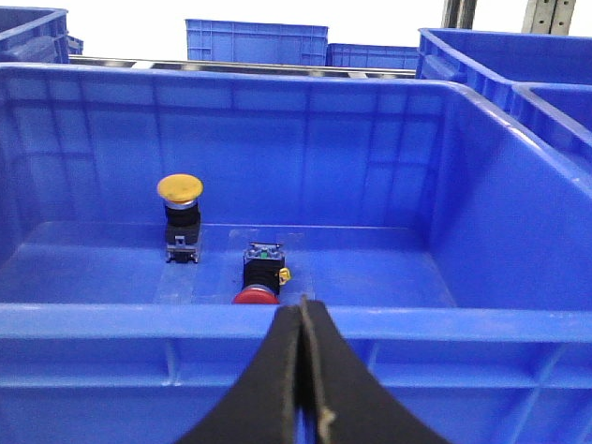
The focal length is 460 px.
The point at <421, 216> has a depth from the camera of 0.49 metres.
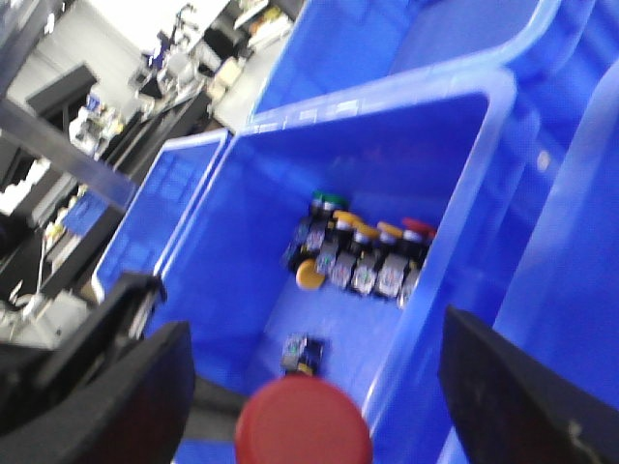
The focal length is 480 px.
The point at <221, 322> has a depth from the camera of 0.62 metres.
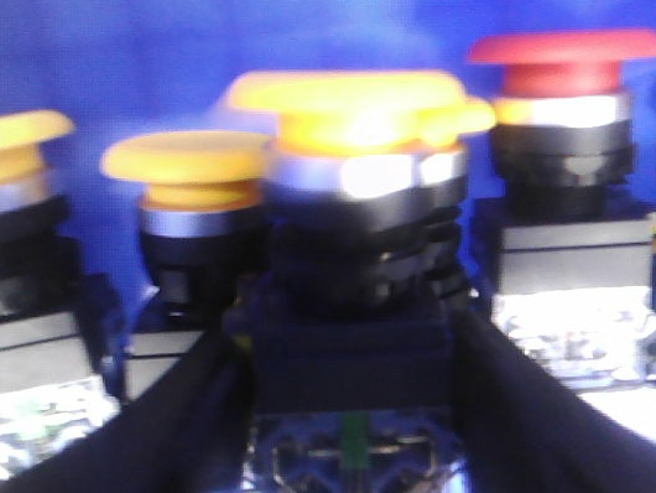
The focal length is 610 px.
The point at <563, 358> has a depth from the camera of 0.13 metres.
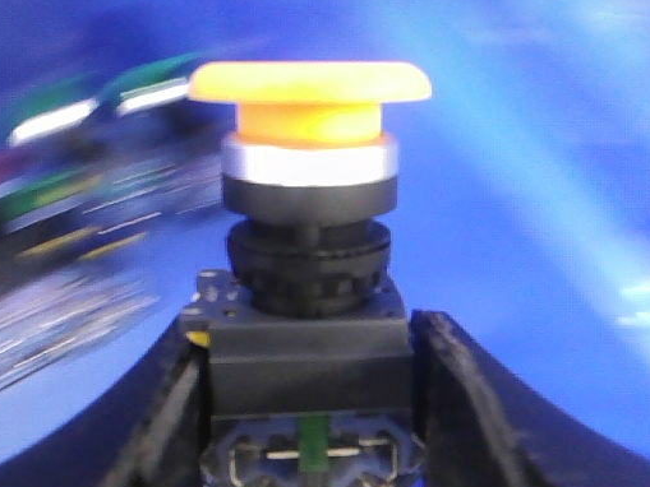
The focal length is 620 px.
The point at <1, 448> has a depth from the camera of 0.27 metres.
